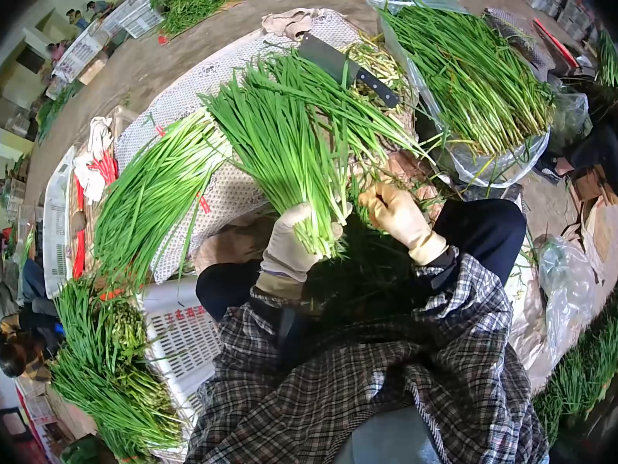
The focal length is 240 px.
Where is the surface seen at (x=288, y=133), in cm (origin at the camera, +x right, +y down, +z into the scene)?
(-3.5, -17.1, 38.5)

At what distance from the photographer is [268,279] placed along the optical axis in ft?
1.149

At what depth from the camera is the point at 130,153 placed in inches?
19.56

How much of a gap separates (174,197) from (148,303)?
307mm

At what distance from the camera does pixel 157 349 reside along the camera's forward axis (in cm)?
45.3

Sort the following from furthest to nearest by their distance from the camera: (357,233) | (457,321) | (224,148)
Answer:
(357,233)
(224,148)
(457,321)

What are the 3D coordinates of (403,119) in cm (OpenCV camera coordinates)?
(18.5, -22.2, 40.4)

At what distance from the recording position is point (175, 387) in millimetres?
435

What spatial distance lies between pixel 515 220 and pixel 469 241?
0.100 m

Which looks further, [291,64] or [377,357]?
[291,64]

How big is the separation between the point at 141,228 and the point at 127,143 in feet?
1.025

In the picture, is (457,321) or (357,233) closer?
(457,321)

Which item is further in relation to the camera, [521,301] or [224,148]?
[521,301]

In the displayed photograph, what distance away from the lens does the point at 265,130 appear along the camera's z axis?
1.313 ft

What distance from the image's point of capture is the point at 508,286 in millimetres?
657

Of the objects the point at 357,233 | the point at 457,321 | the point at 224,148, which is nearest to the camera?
the point at 457,321

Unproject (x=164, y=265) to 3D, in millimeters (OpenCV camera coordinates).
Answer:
(-332, 76, 470)

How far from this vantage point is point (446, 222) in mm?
470

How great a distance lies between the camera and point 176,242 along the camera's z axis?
17.26 inches

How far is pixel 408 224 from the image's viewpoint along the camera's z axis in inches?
12.36

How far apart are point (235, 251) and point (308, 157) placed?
0.553m

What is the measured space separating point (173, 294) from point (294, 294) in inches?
17.23

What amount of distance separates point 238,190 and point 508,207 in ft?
1.616
